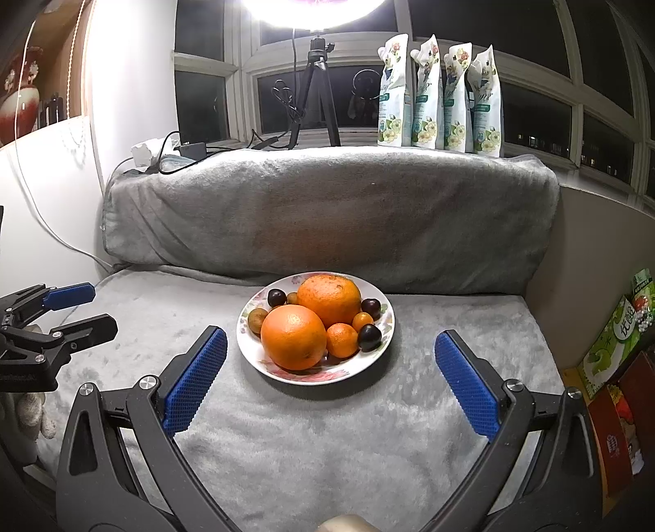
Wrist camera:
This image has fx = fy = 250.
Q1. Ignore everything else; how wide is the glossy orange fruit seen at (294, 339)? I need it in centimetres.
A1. About 6.2 centimetres.

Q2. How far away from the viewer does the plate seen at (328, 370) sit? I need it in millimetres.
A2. About 227 millimetres.

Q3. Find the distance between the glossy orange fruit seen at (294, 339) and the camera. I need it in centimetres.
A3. About 20.9 centimetres.

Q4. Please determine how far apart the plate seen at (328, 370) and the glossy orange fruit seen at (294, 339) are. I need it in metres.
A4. About 0.052 metres.

